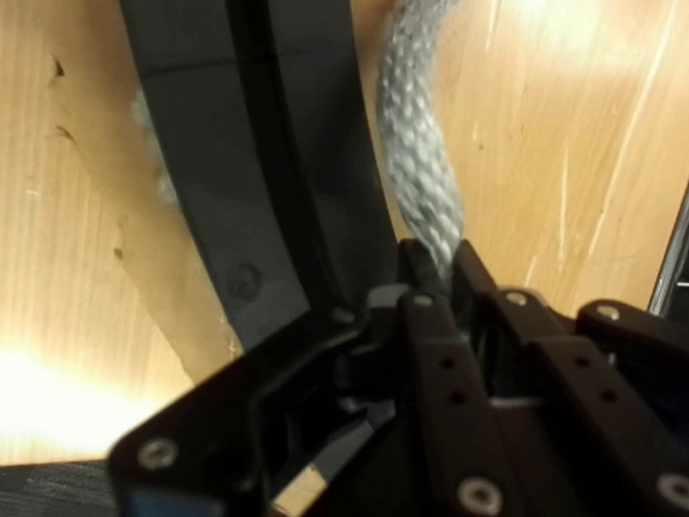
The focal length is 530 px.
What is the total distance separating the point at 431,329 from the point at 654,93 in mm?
299

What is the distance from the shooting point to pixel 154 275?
22.6 centimetres

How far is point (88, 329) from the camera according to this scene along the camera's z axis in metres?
0.220

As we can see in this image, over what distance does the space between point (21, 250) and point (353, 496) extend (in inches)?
7.18

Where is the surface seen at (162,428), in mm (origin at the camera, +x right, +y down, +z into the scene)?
(-31, 29, 90)

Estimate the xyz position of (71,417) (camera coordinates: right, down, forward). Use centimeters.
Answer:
(-11.2, 6.5, 22.2)

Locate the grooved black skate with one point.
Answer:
[197, 133]

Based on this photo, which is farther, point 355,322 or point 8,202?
point 8,202

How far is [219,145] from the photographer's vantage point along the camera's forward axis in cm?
18.2

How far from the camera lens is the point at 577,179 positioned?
0.314 m

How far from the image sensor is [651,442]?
0.079 m

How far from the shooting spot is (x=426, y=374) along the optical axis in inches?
3.78

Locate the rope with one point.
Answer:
(416, 133)

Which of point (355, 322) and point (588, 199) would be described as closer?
point (355, 322)

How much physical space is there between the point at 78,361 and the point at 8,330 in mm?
28

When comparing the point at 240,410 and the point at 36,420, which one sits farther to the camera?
the point at 36,420

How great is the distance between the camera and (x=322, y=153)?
19.0 centimetres

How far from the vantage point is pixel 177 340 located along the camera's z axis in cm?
23.4

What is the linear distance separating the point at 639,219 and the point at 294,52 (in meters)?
0.274
